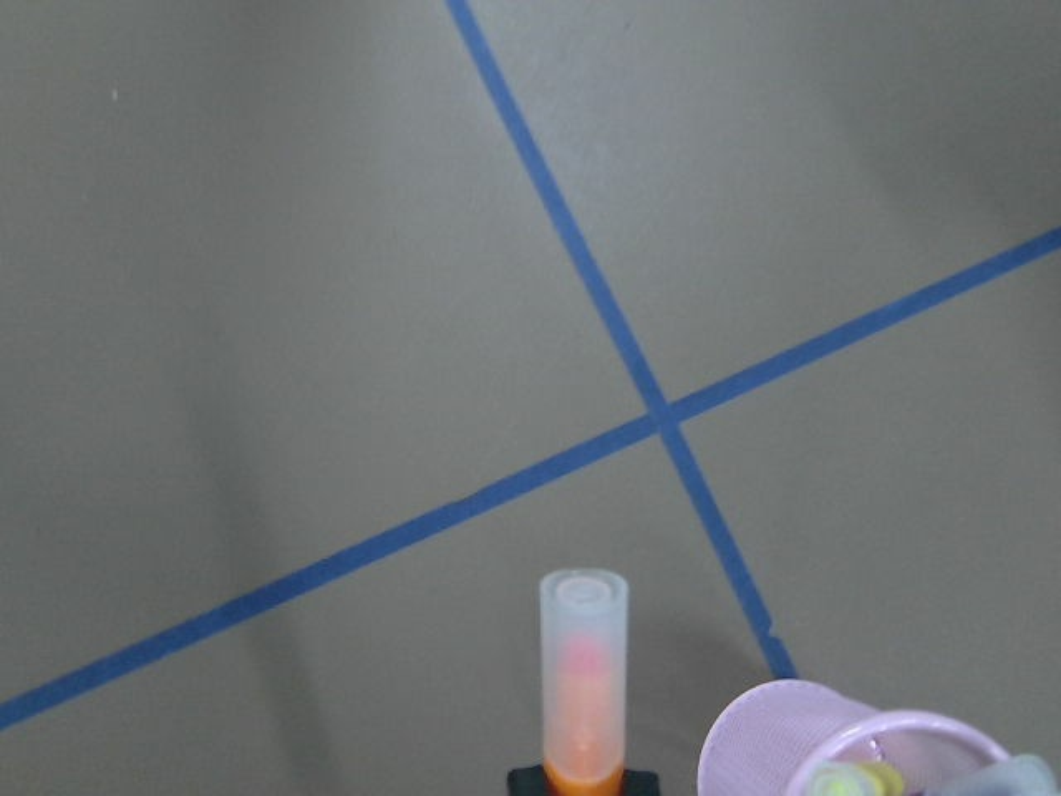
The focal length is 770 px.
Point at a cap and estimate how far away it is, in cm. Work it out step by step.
Location: (581, 665)
Opposite edges: (542, 682), (625, 682)
Size in the image = 625 − 542 = 83 px
Real size ≈ 1.7 cm
Depth = focal length × real size / size in the image = 770 × 1.7 / 83 = 15.8 cm
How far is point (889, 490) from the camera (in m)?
0.353
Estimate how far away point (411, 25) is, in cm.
38.4
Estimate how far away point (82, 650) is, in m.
0.320
